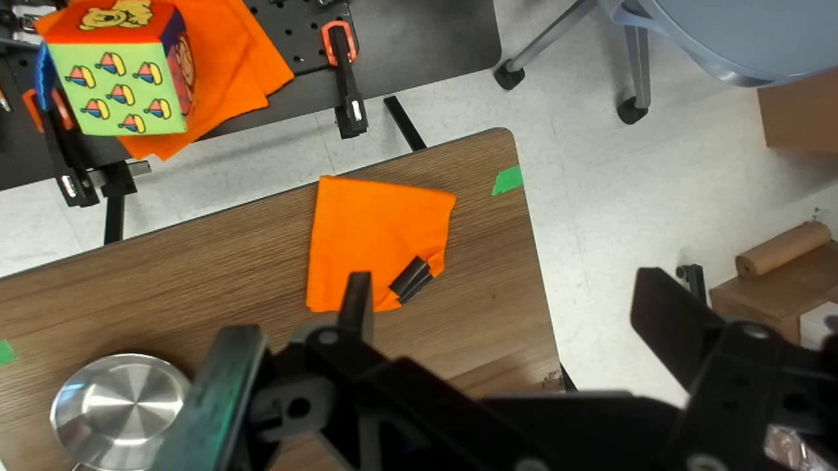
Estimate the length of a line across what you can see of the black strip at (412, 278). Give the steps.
True span ~ 5.1 cm
Endpoints: (396, 295), (427, 264)
Span in the image = sqrt((427 - 396)**2 + (295 - 264)**2) = 44 px
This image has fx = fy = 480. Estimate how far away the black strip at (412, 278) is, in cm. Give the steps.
Distance from the camera = focal length * true span / span in the image = 480 * 5.1 / 44 = 55.6 cm
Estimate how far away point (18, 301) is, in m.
0.469
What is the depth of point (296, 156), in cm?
115.3
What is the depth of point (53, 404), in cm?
48.9
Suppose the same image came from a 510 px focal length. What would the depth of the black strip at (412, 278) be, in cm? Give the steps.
Distance from the camera = focal length * true span / span in the image = 510 * 5.1 / 44 = 59.1 cm
